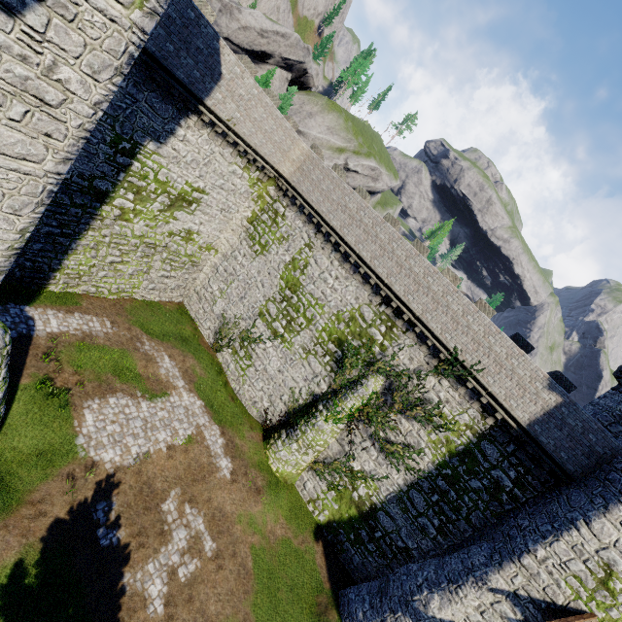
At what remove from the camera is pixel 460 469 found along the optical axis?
17156mm

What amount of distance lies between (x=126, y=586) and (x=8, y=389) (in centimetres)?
902

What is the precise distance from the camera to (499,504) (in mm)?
16312

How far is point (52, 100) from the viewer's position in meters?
6.16

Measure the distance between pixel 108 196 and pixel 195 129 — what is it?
19.4ft

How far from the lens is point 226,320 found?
962 inches

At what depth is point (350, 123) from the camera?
59562 mm

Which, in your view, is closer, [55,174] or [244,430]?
[55,174]

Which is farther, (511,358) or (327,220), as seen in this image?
(327,220)

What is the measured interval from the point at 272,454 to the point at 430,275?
15069 millimetres

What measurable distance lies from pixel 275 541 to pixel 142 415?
10351 millimetres

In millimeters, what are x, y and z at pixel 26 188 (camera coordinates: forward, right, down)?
(6996, -6395, -2766)

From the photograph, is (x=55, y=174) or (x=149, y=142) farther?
(x=149, y=142)

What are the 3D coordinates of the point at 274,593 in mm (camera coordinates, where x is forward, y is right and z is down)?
(15734, -1844, 14284)

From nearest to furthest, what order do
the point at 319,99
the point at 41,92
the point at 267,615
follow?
the point at 41,92 < the point at 267,615 < the point at 319,99

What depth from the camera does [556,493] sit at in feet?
49.0

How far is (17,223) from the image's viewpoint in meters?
7.40

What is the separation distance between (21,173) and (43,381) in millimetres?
10881

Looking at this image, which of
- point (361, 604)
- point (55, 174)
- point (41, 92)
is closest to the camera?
point (41, 92)

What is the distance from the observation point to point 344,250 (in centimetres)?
2045

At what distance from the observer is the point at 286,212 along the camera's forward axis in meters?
22.8

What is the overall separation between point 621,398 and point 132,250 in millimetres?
30529

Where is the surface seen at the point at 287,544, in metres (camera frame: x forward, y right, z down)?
(18.11, -1.39, 13.61)
